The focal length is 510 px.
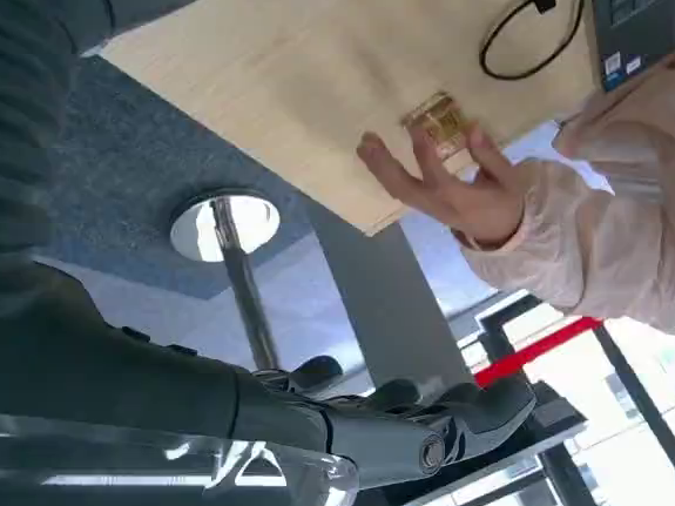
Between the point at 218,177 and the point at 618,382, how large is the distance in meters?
2.483

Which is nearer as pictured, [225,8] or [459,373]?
[225,8]

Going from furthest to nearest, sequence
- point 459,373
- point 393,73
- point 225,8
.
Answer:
1. point 459,373
2. point 393,73
3. point 225,8

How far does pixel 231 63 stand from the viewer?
364 mm

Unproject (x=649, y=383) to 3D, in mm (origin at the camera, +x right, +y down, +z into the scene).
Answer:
(1747, 730, 2635)

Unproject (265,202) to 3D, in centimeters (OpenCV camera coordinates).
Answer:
(-21.5, -15.5, 161.3)

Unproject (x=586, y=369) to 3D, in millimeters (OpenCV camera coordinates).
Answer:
(1469, 687, 2831)

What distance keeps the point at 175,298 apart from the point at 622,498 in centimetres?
244.6

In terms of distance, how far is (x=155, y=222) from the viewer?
156.1 centimetres

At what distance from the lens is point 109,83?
115.0 cm

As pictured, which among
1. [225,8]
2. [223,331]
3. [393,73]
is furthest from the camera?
[223,331]

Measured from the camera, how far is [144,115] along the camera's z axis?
1.245 m

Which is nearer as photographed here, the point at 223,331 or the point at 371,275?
the point at 371,275

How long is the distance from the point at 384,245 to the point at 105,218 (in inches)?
31.95

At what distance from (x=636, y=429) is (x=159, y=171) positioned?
105.97 inches

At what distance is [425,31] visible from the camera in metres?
0.394

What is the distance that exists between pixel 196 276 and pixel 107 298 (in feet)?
0.951

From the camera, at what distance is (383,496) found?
91.9 centimetres

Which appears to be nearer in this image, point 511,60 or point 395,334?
point 511,60

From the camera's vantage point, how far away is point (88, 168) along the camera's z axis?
51.99 inches

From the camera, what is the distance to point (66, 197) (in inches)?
53.97

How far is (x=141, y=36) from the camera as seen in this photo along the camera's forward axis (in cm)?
32.7

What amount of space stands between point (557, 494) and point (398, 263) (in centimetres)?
226.7
